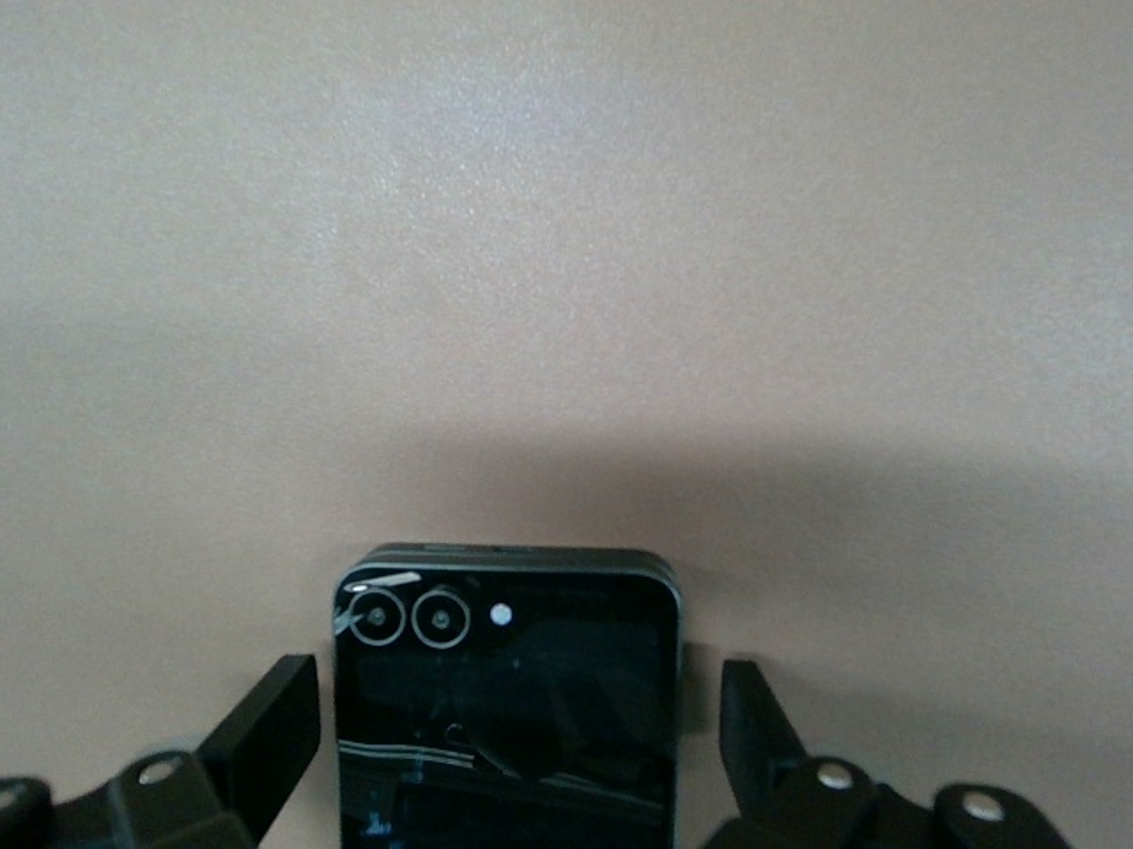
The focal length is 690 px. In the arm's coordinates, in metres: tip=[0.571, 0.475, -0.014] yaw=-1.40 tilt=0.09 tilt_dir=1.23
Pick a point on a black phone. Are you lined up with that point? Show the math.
Black phone: at (508, 710)
Spot straight below the gripper: (525, 676)
Offset right in the image ≈ 0.001 m
Offset up in the image ≈ 0.005 m (as if seen from straight overhead; perspective puts the point's pixel below the landing spot)
Image right, in the arm's axes = (cos(yaw), sin(yaw)) = (cos(-1.40), sin(-1.40)) = (0.170, -0.985)
Image up, in the arm's axes = (-sin(yaw), cos(yaw)) = (0.985, 0.170)
Move = offset right · image right + offset up · image up = 0.001 · (0.170, -0.985) + 0.005 · (0.985, 0.170) = (0.005, 0.000) m
Goal = tip + move = (0.571, 0.475) + (0.005, 0.000) = (0.576, 0.475) m
Distance to move = √(0.005² + 0.000²) = 0.005 m
Lined up (within 0.02 m)? 0.005 < 0.02, so yes
